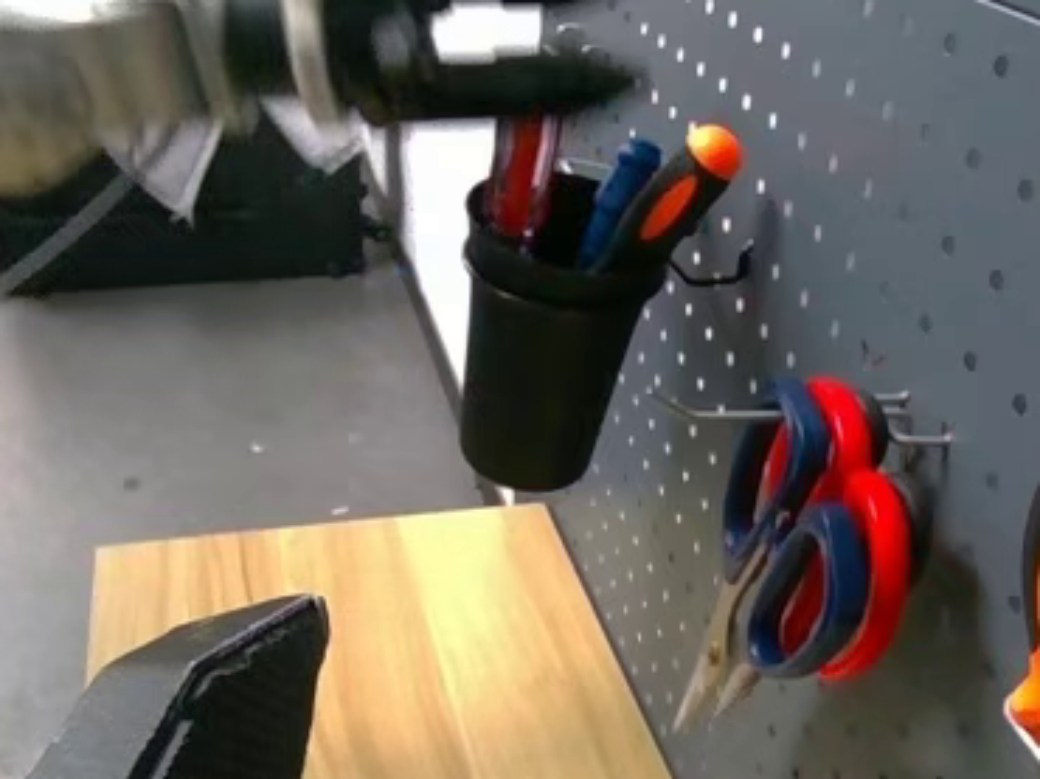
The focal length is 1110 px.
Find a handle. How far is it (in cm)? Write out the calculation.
Location: (690, 184)
Endpoints: (615, 272), (730, 133)
Apparent size = sqrt((730 - 615)^2 + (272 - 133)^2) = 180 px
Real size ≈ 6.4 cm
Depth = focal length * real size / apparent size = 1110 * 6.4 / 180 = 39.5 cm
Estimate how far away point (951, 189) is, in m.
0.299
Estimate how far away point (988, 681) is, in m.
0.306
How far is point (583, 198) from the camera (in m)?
0.423
